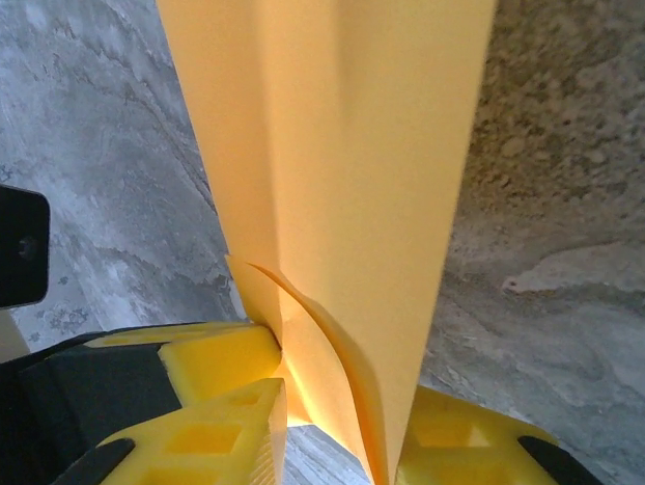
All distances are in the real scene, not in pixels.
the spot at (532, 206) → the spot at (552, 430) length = 4.4 centimeters
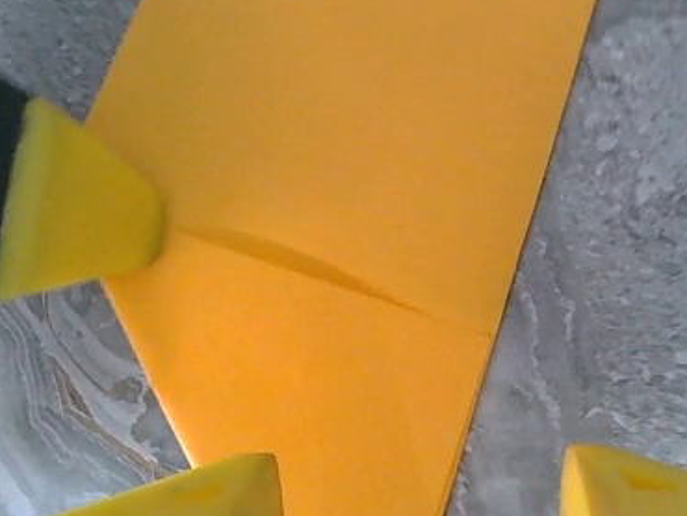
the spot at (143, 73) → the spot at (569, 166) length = 11.8 centimeters
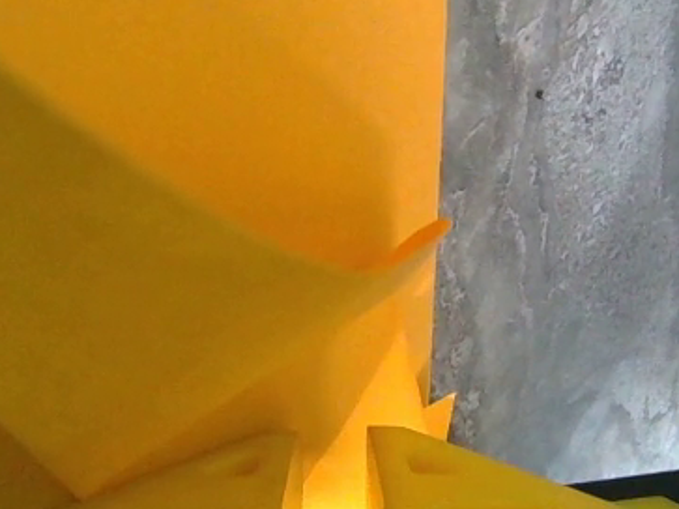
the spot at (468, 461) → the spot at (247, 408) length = 2.4 centimeters
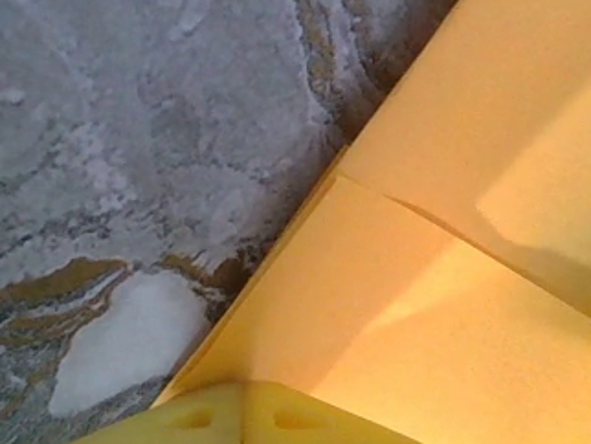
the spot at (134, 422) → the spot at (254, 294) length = 1.9 centimeters
